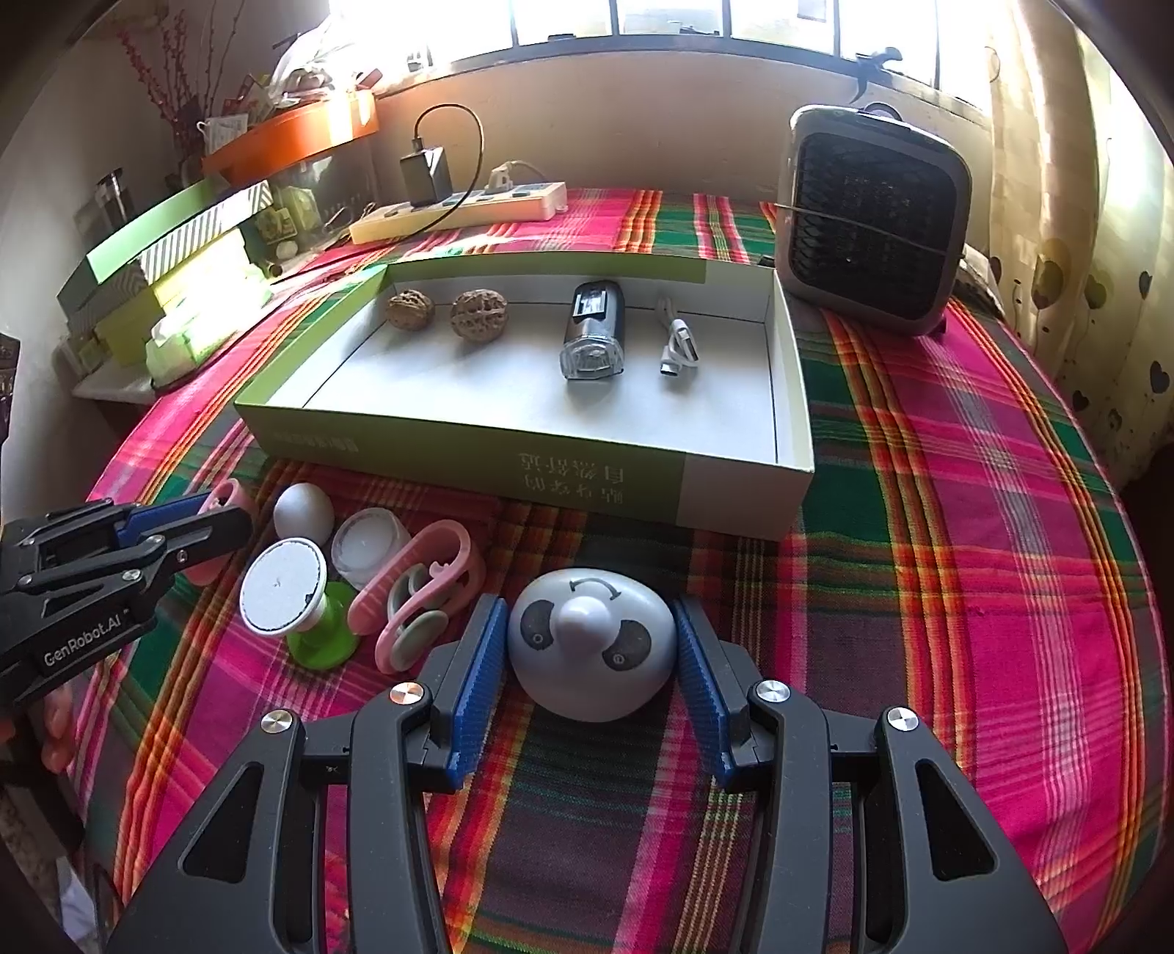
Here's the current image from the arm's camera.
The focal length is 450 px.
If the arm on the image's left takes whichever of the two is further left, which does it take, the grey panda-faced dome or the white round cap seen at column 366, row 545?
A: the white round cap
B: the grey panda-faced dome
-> A
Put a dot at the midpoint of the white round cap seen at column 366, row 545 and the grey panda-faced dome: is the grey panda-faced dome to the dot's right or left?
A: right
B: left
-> A
